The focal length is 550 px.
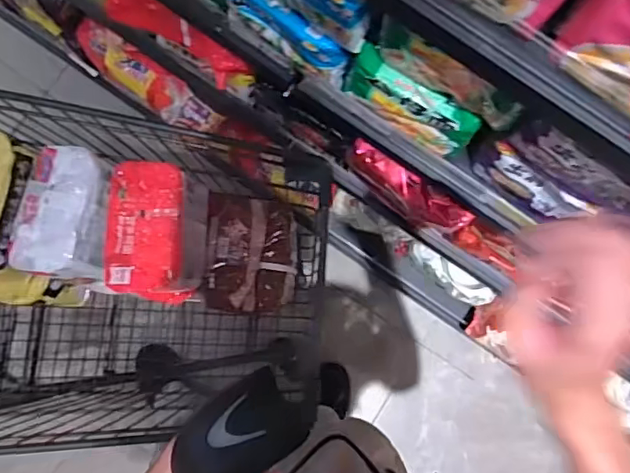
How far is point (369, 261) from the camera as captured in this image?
55.41 inches

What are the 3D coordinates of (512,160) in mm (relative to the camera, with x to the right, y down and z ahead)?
(232, -90, 643)

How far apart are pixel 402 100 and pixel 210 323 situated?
558mm

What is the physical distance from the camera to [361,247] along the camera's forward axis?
4.438 feet

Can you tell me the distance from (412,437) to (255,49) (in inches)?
41.95

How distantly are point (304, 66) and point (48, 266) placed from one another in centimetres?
44.9

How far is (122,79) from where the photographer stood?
1229mm

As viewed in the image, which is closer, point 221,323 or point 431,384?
point 221,323

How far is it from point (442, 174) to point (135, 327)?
0.609 metres

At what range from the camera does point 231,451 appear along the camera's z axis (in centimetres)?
40.6

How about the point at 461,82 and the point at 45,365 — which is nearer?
the point at 461,82

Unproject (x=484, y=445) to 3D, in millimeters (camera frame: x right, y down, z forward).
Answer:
(417, 514, 1342)

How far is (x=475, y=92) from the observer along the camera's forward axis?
1.835ft

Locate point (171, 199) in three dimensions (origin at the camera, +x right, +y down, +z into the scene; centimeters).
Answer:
(-20.2, -5.3, 78.4)

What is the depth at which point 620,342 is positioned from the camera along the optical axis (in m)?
0.330

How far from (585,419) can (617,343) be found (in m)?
0.063

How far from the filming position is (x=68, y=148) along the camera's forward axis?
2.571ft

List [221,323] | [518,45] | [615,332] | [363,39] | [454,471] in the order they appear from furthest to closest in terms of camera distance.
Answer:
[454,471], [221,323], [363,39], [518,45], [615,332]

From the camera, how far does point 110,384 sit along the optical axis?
38.29 inches

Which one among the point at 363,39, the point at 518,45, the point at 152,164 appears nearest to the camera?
the point at 518,45

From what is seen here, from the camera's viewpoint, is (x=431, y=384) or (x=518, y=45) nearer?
(x=518, y=45)

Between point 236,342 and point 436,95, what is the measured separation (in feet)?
1.977

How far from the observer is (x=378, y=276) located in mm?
1423
